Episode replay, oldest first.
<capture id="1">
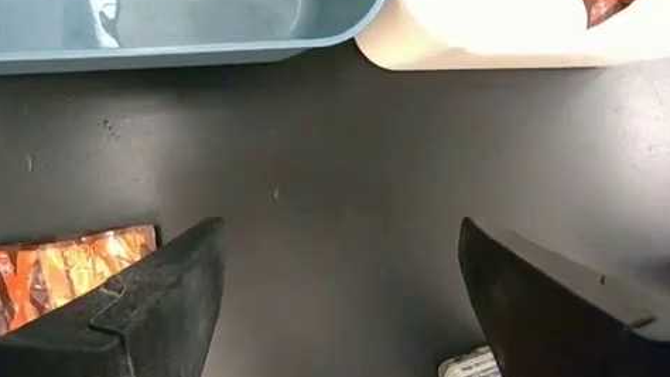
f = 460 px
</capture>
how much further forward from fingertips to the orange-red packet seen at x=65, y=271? I'd say 2.9 in.
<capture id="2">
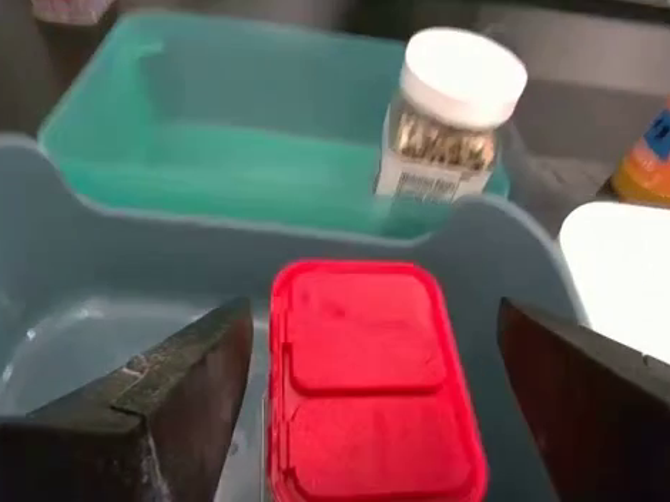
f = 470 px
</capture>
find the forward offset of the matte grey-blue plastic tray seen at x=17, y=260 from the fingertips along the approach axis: 2.4 in or so.
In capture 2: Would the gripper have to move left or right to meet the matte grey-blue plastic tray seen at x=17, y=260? Left, no doubt.
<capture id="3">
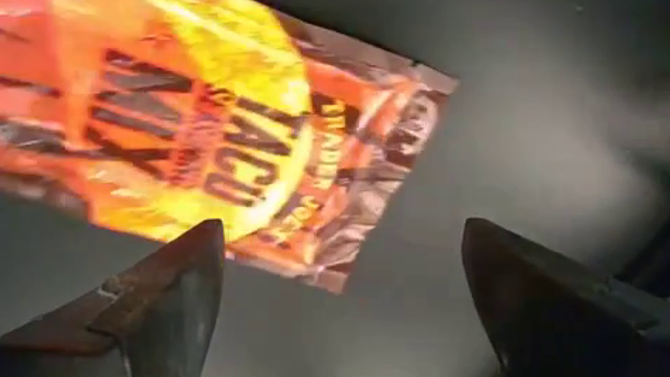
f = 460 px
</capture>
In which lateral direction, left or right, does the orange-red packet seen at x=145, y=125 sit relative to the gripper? Left, I think.
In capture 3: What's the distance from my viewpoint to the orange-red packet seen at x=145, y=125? The depth is 5.2 in.
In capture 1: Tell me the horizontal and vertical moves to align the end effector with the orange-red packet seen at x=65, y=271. Adjust 4.6 in to the left and 2.3 in down.
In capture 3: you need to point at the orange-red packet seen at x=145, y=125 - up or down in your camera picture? Up, in the camera frame.
